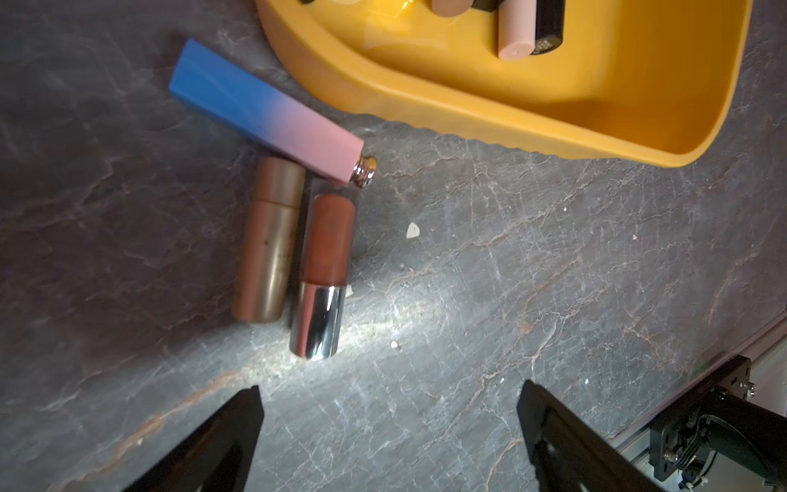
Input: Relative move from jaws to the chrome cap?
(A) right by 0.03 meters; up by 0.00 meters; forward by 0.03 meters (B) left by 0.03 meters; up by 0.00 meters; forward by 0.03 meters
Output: (B) left by 0.03 meters; up by 0.00 meters; forward by 0.03 meters
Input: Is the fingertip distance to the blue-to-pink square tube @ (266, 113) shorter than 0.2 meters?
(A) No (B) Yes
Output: (B) Yes
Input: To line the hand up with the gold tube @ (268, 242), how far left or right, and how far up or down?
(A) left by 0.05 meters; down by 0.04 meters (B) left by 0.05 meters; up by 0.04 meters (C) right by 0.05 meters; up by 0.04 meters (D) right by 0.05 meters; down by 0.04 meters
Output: (B) left by 0.05 meters; up by 0.04 meters
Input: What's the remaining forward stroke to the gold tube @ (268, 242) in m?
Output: 0.04 meters.
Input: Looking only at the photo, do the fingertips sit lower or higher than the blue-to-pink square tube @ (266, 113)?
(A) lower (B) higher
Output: (A) lower
